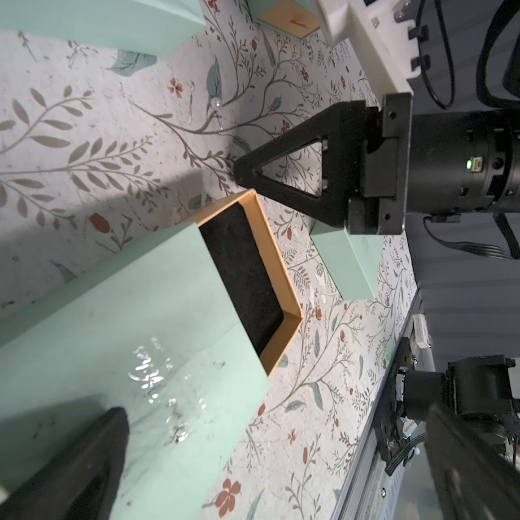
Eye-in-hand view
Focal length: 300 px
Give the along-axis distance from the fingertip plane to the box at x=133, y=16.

The box at x=133, y=16 is 9.7 centimetres ahead.

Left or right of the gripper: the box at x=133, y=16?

Left, judging by the image.

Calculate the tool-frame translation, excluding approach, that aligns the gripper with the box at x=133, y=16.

The gripper should go 6.1 centimetres left and 11.4 centimetres up.

